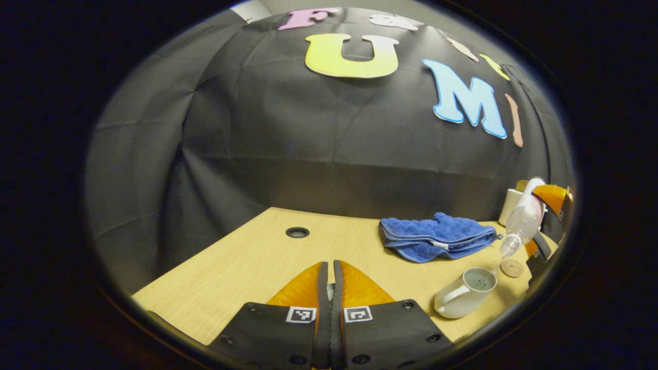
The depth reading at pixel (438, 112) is 39cm.
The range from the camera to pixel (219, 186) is 48cm.
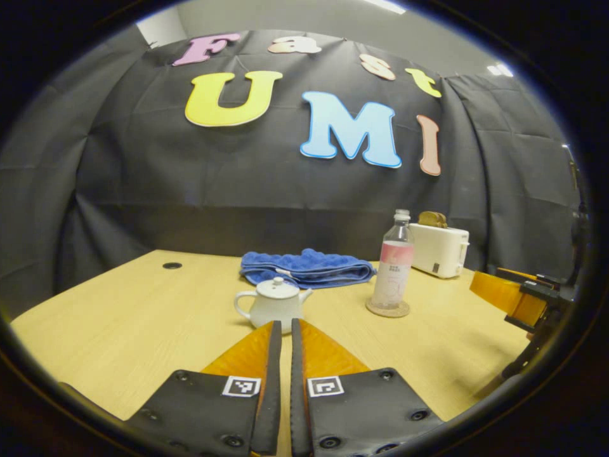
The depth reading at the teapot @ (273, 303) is 24cm.
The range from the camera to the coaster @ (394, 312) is 32cm.
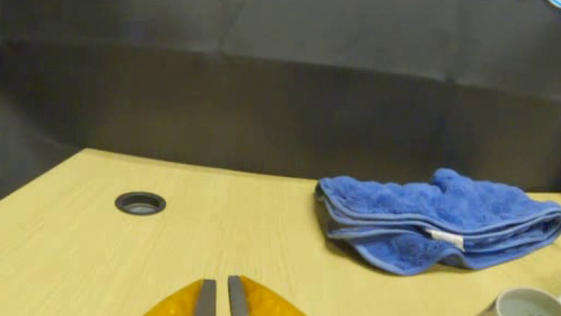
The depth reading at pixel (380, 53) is 45cm.
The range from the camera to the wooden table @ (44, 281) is 21cm.
